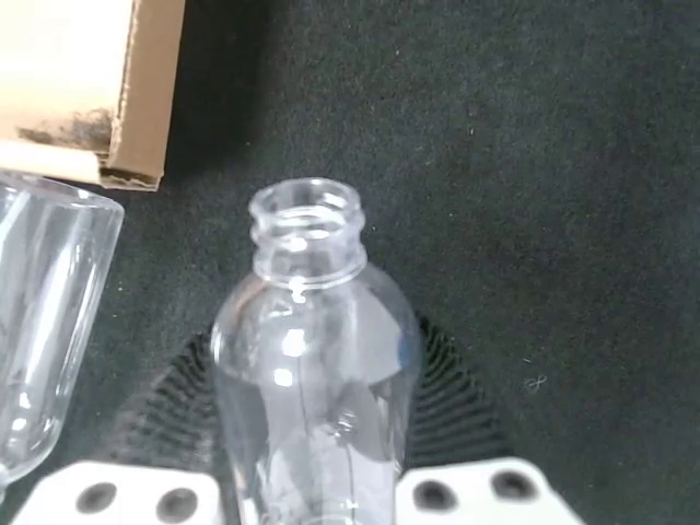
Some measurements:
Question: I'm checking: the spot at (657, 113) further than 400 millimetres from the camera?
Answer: No.

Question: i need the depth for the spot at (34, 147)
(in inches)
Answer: Looks like 4.5 inches.

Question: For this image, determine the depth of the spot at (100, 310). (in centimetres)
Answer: Depth: 17.2 centimetres.

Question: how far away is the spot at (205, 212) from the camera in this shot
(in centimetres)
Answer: 17.2 centimetres or so.

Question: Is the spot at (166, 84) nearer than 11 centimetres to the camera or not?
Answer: No.

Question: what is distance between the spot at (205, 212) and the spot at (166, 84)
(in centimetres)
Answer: 4.2 centimetres or so.

